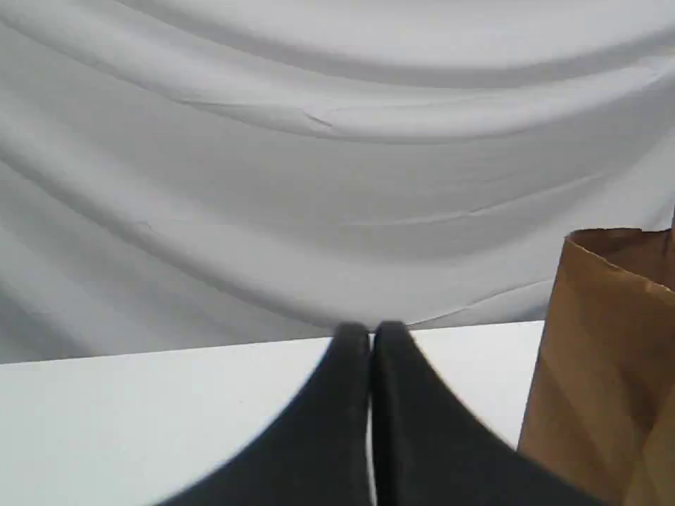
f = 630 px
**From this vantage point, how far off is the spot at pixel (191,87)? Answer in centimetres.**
103.9 centimetres

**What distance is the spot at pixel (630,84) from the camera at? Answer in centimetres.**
118.5 centimetres

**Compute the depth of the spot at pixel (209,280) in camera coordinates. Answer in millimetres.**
1260 millimetres

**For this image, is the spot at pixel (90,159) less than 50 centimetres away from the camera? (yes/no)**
no

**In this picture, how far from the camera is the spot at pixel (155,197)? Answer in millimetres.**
1148 millimetres

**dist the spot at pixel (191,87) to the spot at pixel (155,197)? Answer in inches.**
8.7 inches

